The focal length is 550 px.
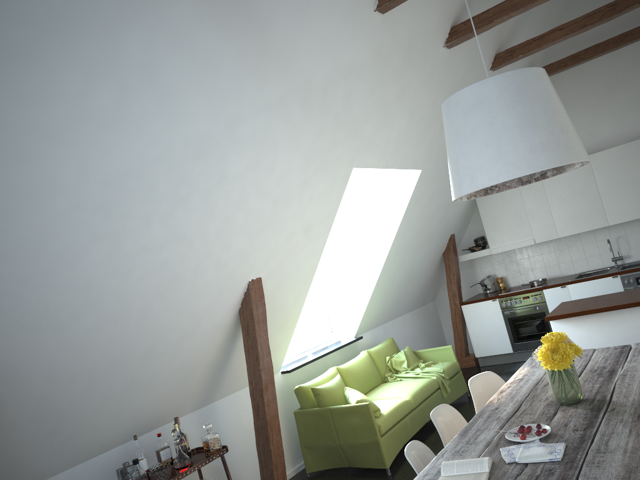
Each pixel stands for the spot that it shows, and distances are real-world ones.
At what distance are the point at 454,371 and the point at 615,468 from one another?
167 inches

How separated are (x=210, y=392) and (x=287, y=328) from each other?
0.95 m

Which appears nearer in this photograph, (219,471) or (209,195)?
(209,195)

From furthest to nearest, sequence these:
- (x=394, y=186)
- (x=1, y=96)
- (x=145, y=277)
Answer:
(x=394, y=186) → (x=145, y=277) → (x=1, y=96)

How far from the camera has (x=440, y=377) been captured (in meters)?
5.89

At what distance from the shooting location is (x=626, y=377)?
3029 mm

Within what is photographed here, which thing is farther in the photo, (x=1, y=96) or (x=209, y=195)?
(x=209, y=195)

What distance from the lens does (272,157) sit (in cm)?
384

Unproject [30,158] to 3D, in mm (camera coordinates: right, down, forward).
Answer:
(-1294, -364, 2476)

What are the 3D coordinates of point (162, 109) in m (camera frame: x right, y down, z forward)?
(-0.83, -0.69, 2.92)

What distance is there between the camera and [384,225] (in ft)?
20.6

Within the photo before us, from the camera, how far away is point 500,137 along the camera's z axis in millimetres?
2604

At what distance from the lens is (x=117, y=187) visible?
292cm

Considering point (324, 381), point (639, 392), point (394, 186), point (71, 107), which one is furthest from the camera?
point (394, 186)

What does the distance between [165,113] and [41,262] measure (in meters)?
0.98

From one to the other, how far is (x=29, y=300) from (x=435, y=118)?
164 inches

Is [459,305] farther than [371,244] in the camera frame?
Yes

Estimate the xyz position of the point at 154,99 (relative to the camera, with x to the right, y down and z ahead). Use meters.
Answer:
(-0.85, -0.72, 2.85)

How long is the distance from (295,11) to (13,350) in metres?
2.49

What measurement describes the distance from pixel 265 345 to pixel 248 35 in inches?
92.4

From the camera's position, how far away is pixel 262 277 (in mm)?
4431

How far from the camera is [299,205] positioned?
4375 mm

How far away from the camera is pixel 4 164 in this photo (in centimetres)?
240
